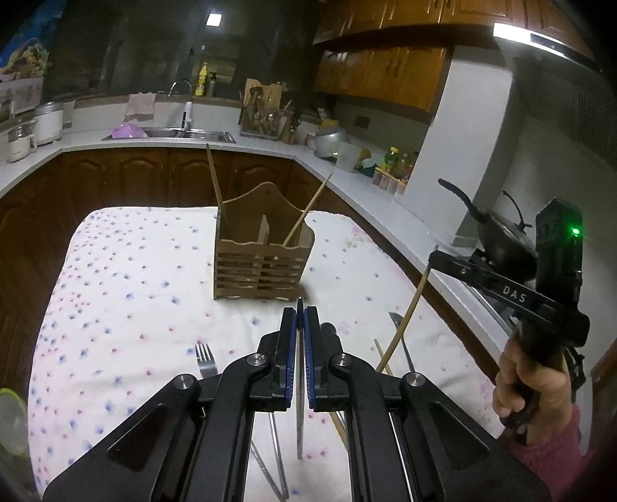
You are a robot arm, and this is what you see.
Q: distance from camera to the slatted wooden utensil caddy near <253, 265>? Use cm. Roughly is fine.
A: 36 cm from the camera.
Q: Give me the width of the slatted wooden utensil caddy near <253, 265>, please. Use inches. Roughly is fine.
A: Roughly 6 in.
